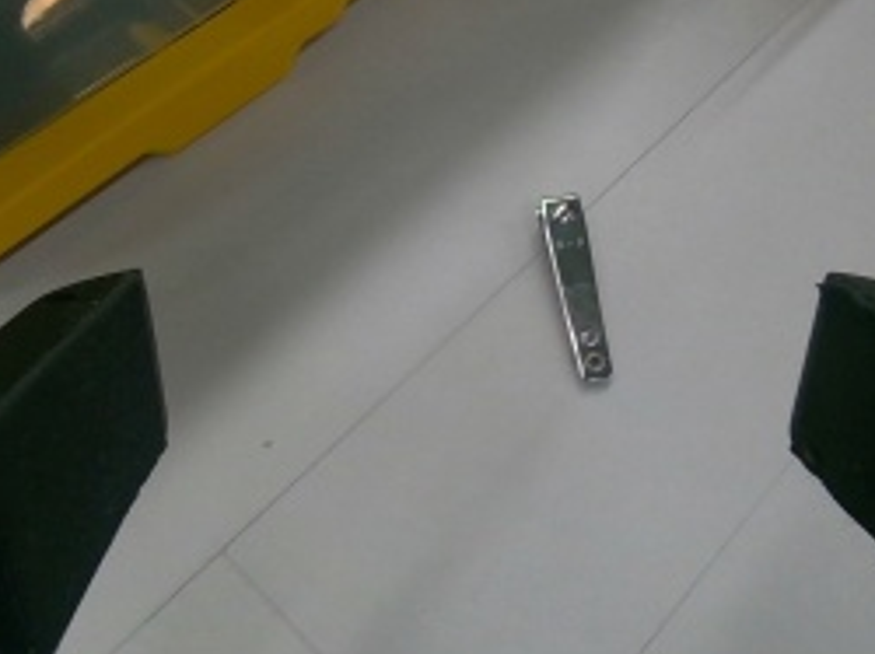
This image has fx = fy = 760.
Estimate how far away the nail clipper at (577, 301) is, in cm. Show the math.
Actual size ~ 5.6 cm
Endpoints: (557, 197), (594, 382)
Size in the image = sqrt((594 - 557)**2 + (382 - 197)**2) = 189 px
Distance = focal length * actual size / size in the image = 760 * 5.6 / 189 = 22.5 cm
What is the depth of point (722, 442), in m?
0.207
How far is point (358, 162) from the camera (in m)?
0.243
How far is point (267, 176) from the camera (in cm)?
24.0
